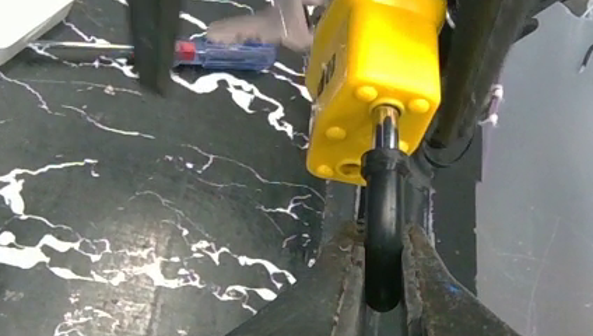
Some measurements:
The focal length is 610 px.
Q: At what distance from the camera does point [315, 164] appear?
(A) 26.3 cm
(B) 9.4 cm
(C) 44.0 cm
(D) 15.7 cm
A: D
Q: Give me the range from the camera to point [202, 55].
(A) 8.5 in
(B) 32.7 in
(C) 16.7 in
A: C
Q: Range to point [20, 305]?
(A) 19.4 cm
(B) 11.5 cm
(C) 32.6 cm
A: C
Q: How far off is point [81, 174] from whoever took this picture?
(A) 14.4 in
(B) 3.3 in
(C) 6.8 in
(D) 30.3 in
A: A
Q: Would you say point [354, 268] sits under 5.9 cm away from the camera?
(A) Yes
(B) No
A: B
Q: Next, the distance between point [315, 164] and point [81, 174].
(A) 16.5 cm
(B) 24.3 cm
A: B
